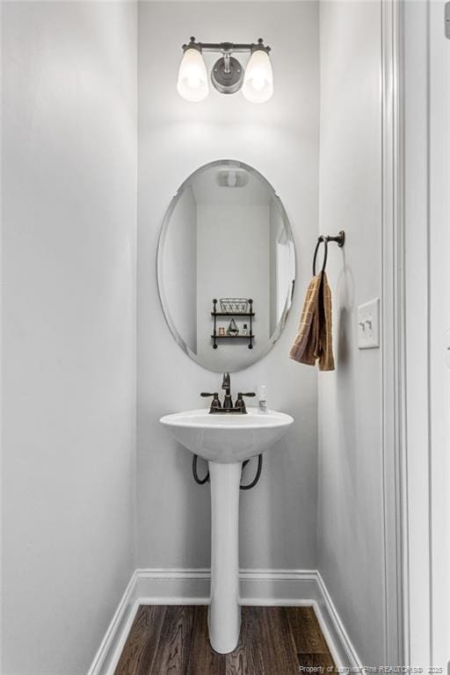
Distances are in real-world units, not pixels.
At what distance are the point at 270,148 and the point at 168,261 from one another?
2.14 feet

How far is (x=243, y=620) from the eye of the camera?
170cm

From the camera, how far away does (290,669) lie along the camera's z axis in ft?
4.69

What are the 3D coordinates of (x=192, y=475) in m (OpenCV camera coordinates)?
(-0.14, 0.58, 1.86)

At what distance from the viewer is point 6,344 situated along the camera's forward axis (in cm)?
80

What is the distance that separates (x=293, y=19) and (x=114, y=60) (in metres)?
0.87

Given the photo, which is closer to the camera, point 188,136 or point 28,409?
point 28,409

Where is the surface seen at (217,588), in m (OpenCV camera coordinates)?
(-0.03, 0.89, 1.56)

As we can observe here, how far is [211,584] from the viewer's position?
1.60 meters

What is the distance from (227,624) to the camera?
1.53m

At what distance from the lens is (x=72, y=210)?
3.68 feet

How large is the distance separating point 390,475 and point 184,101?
1.68m

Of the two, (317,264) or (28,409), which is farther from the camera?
(317,264)

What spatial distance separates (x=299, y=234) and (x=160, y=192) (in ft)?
2.04

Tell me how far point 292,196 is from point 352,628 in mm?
1585

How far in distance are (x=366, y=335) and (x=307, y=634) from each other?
1175mm

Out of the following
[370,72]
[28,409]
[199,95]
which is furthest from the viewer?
[199,95]

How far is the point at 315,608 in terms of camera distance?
177 centimetres

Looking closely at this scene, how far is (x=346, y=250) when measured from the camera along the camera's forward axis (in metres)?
1.45

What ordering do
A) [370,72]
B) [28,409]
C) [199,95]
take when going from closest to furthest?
[28,409], [370,72], [199,95]

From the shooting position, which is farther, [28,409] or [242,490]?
[242,490]

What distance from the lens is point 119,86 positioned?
5.29 feet

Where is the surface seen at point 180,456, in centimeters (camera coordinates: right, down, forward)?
(-19, 50, 186)
